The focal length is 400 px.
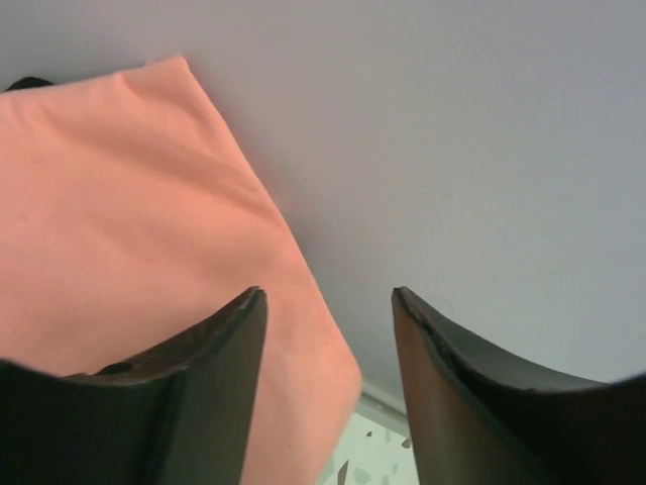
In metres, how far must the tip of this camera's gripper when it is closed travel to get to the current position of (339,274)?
0.104

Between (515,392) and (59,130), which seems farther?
(59,130)

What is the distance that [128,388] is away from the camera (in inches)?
2.04

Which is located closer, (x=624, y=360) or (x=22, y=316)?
(x=22, y=316)

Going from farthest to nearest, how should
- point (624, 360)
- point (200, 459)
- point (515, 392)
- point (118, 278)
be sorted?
point (624, 360) → point (118, 278) → point (200, 459) → point (515, 392)

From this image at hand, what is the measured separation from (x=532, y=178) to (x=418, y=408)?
0.121 m

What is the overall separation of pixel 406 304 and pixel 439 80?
0.087 meters

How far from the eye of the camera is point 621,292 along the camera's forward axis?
22.3 centimetres

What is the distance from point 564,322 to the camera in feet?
0.834

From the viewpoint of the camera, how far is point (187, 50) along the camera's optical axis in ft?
0.521

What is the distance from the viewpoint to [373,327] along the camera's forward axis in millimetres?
293

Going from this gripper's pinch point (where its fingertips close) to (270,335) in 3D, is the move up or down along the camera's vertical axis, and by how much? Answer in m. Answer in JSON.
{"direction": "down", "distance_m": 0.023}

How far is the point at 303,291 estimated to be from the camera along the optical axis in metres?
0.202

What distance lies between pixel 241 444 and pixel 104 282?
3.26 inches

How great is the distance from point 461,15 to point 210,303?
147 millimetres

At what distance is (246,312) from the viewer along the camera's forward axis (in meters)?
0.118

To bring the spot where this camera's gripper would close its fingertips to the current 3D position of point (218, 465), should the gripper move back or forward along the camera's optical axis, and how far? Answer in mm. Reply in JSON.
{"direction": "back", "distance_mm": 58}

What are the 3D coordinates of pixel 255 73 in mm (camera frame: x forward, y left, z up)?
(161, 31, 71)

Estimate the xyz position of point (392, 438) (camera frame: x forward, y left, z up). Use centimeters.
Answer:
(31.6, -4.9, -15.1)

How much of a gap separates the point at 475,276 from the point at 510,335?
0.239 feet

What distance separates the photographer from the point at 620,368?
28.6 cm

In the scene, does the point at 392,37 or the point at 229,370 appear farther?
the point at 392,37

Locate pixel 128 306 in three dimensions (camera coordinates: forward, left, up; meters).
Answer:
(0.152, 0.078, -0.022)

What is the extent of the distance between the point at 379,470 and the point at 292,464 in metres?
0.147

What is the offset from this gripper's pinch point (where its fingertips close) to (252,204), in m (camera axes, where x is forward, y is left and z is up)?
(0.040, 0.036, 0.039)

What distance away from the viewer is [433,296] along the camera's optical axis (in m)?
0.255

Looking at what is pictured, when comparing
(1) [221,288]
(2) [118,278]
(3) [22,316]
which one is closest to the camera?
(3) [22,316]
